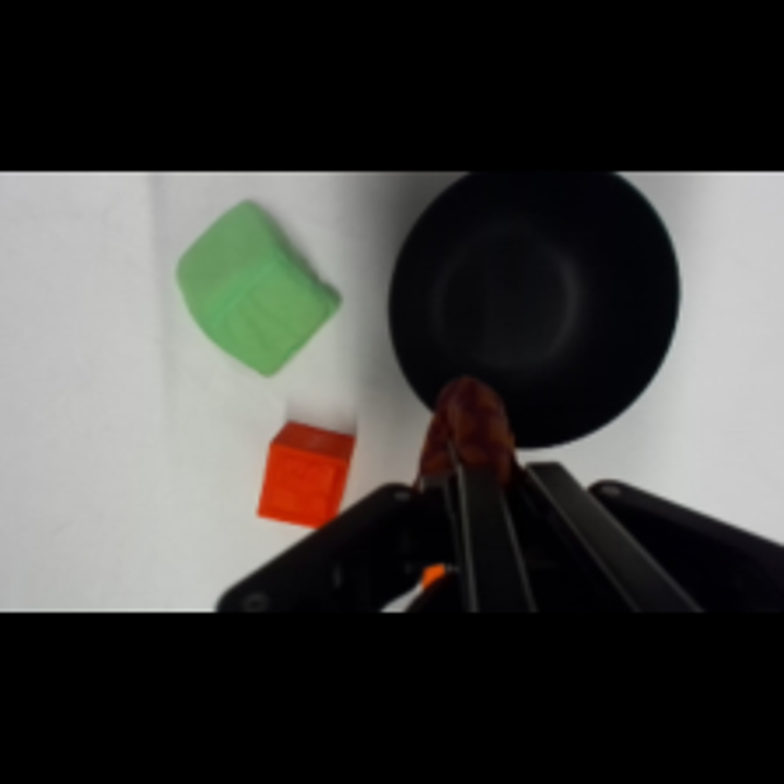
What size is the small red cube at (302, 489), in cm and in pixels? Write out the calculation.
True size ≈ 7.0 cm
Edge pixels: (295, 524), (315, 428)
Apparent size = √((315 − 295)² + (524 − 428)²) = 98 px
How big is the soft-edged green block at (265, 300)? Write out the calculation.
True size ≈ 10.5 cm
Edge pixels: (201, 236), (307, 342)
Apparent size = √((307 − 201)² + (342 − 236)²) = 150 px
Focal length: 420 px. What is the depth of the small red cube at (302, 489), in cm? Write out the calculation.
Distance = focal length × true size / apparent size = 420 × 7.0 / 98 = 30.0 cm
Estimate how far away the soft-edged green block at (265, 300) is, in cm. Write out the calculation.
Distance = focal length × true size / apparent size = 420 × 10.5 / 150 = 29.4 cm
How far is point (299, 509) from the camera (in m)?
0.298
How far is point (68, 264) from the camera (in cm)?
31.1
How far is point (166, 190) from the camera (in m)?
0.300
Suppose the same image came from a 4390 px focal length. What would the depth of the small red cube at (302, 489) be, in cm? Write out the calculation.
Distance = focal length × true size / apparent size = 4390 × 7.0 / 98 = 313.6 cm
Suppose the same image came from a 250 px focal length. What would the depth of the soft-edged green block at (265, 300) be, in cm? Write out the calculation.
Distance = focal length × true size / apparent size = 250 × 10.5 / 150 = 17.5 cm
